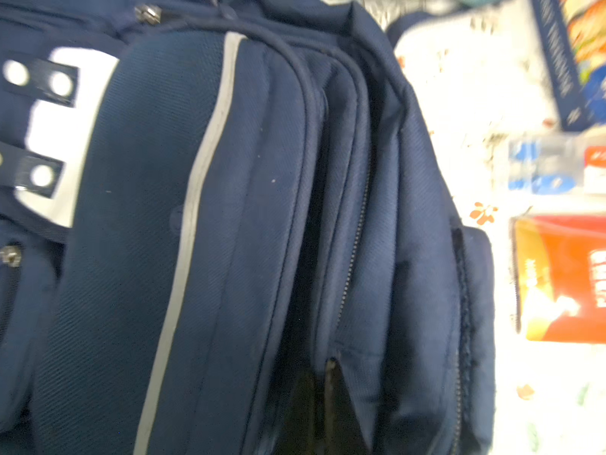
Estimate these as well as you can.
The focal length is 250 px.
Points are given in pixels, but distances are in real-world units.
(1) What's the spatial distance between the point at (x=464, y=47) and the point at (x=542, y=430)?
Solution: roughly 10.2 inches
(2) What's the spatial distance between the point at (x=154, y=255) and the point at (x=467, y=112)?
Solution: roughly 8.7 inches
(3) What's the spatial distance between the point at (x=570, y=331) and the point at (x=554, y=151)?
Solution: roughly 4.5 inches
